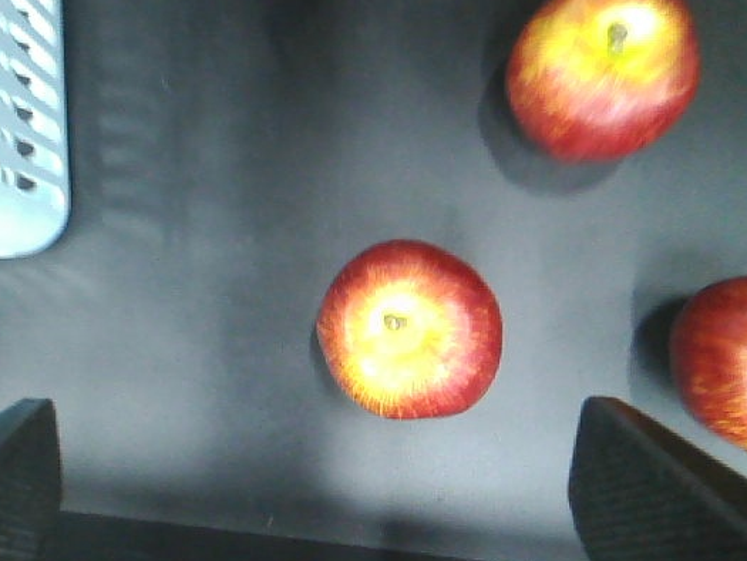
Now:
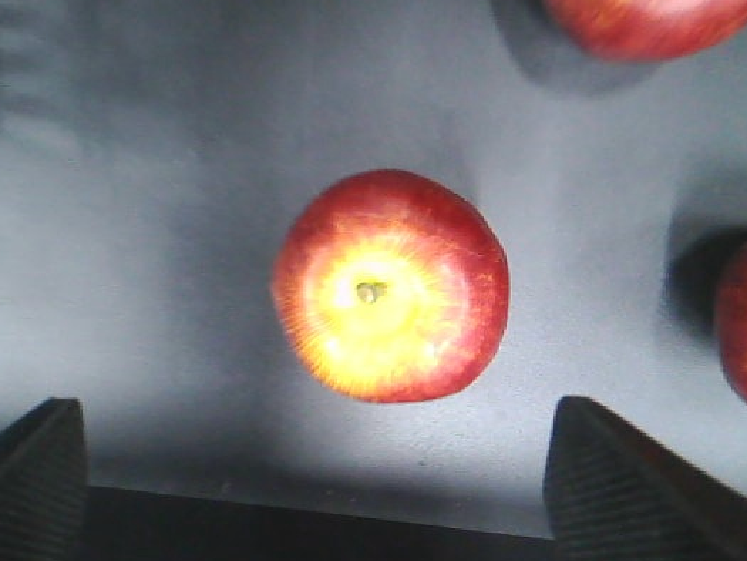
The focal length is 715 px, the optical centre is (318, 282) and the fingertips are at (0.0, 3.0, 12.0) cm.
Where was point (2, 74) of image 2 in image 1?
[105, 180]
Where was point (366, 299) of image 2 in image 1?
[392, 327]
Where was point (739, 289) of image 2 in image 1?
[683, 329]
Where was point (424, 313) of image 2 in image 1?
[436, 337]
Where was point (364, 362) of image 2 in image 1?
[391, 377]
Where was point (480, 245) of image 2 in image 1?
[476, 287]
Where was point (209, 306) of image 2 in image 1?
[260, 361]
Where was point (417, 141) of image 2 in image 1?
[427, 231]
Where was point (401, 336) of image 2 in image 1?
[419, 355]
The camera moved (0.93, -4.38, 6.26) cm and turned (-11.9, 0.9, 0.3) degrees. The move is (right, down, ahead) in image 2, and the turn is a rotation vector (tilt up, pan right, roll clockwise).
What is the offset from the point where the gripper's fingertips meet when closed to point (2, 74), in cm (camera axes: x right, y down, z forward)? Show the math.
In image 1: (105, 180)
Lens distortion: small
Without the rotation = (105, 180) rotated by (11.9, -0.9, -0.3) degrees = (80, 22)
Shift in x = 80 - 2 = 78 px
Pixels from centre = 80 - 318 = -238 px
Depth = (focal length × move right - pixels from centre × move ahead) / shift = (715 × 0.93 - (-238) × 6.26) / 78 = (664.95 - (-1489.88)) / 78 = 2154.83 / 78 = 27.6 cm
Right of the camera ≈ -12.1 cm
Down from the camera ≈ -8.0 cm
From the fingertips = (right, down, depth) - fingertips = (-12.1, -8.0, 27.6) - (0.0, 3.0, 12.0) = (-12.1, -11.0, 15.6) cm
Would the fingertips close on that exact spot? no
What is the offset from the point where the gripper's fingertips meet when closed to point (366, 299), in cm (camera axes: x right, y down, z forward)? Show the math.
In image 1: (392, 327)
Lens distortion: small
Without the rotation = (392, 327) rotated by (11.9, -0.9, -0.3) degrees = (381, 177)
Shift in y = 177 - 299 = -122 px
Pixels from centre = 177 - 282 = -105 px
Depth = (focal length × move down - pixels from centre × move ahead) / shift = (715 × (-4.38) - (-105) × 6.26) / (-122) = (-3131.7 - (-657.3)) / (-122) = -2474.4 / (-122) = 20.3 cm
Right of the camera = (x - centre x) × depth / focal length = (366 - 318) × 20.3 / 715 = 1.4 cm
Down from the camera = (y - centre y) × depth / focal length = (299 - 282) × 20.3 / 715 = 0.5 cm
From the fingertips = (right, down, depth) - fingertips = (1.4, 0.5, 20.3) - (0.0, 3.0, 12.0) = (1.4, -2.5, 8.3) cm
Would the fingertips close on that exact spot? no
